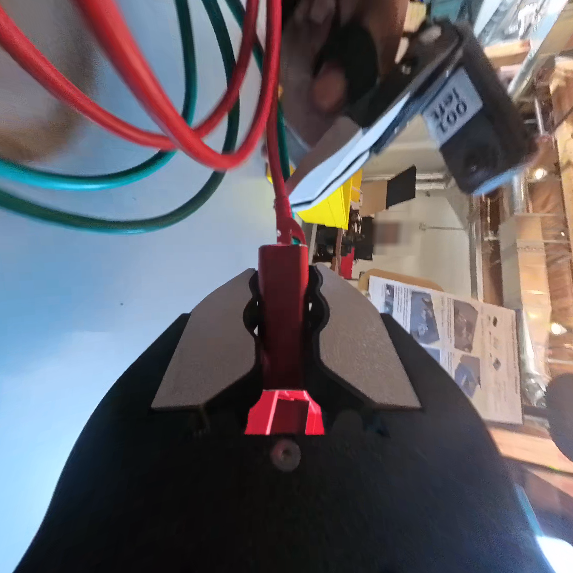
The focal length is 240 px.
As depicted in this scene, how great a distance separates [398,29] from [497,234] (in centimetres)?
443.3

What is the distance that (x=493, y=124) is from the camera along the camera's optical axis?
15.5 cm

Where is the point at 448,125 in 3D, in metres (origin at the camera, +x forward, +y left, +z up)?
(0.179, -0.120, 0.119)

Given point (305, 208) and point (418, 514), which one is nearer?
point (418, 514)

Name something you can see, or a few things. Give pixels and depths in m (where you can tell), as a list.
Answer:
- red cord (277, 173)
- switch (282, 310): 0.098 m
- yellow bin (328, 207)

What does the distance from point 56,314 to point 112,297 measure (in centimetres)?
2.6

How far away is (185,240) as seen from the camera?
18.5 centimetres

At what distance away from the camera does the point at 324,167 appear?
0.132m

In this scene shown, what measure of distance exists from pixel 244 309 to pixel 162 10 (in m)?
0.191

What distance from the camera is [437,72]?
139 mm

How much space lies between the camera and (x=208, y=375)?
7.0cm

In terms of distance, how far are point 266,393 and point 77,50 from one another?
299 millimetres

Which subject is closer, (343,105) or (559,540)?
(343,105)

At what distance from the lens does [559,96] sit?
3.014 m

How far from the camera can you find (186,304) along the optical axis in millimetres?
193

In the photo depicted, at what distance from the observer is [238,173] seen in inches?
10.01

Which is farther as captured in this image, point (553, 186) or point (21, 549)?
point (553, 186)

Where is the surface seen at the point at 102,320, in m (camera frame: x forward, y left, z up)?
(0.128, 0.098, -0.018)
